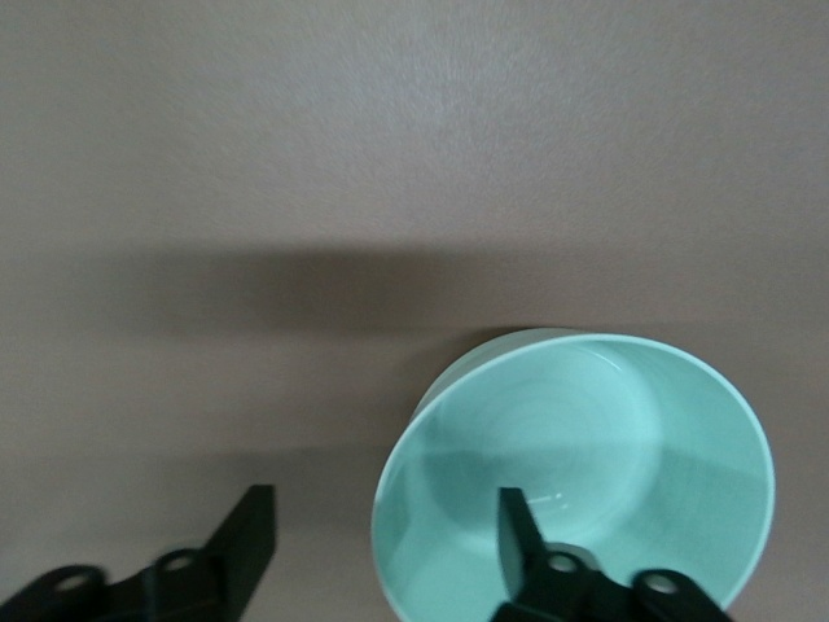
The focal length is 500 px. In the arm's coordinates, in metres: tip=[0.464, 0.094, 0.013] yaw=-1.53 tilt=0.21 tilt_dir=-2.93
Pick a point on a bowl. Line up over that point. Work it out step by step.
Bowl: pixel (583, 480)
Where the gripper would land: (387, 506)
Offset right in the image ≈ 0.076 m
Offset up in the image ≈ -0.014 m (as if seen from straight overhead; perspective puts the point's pixel above the landing spot)
Image right, in the arm's axes = (cos(yaw), sin(yaw)) = (cos(-1.53), sin(-1.53)) = (0.041, -0.999)
Image up, in the arm's axes = (-sin(yaw), cos(yaw)) = (0.999, 0.041)
Move = offset right × image right + offset up × image up = 0.076 × (0.041, -0.999) + (-0.014) × (0.999, 0.041) = (-0.011, -0.076) m
Goal = tip + move = (0.464, 0.094) + (-0.011, -0.076) = (0.453, 0.018) m
Distance to move = √((-0.011)² + (-0.076)²) = 0.077 m
Lined up before moving (within 0.02 m)? 0.077 ≥ 0.02, so no
